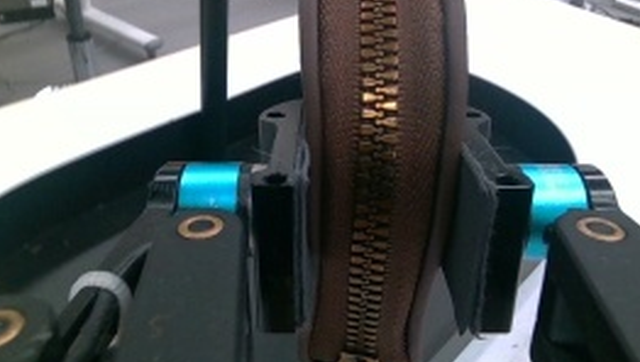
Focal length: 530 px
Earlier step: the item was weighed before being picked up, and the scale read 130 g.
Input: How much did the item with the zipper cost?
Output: Can't tell from the photo
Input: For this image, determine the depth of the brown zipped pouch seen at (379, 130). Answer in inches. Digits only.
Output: 3.2
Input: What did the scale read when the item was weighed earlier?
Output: 130 g
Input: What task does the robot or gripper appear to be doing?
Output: It seems to be gripping a brown zipped item over a black tray.
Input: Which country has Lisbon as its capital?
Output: Portugal
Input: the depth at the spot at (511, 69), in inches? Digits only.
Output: 15.2
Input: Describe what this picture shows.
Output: A black gripper with bright blue parts holds a brown item with a brass-coloured zipper, with a black tray and a white surface behind it.
